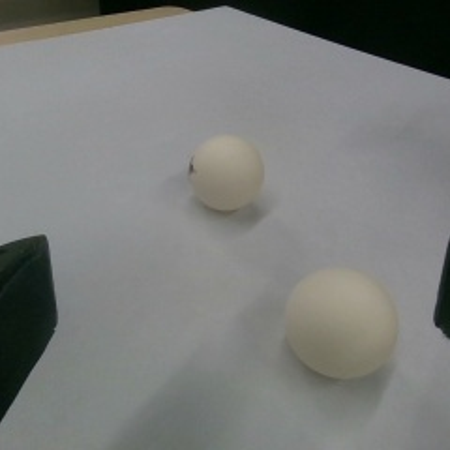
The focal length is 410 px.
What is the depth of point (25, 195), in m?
0.219
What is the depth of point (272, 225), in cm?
22.1
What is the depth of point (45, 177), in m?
0.233
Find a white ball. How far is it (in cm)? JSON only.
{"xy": [342, 319], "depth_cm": 13.7}
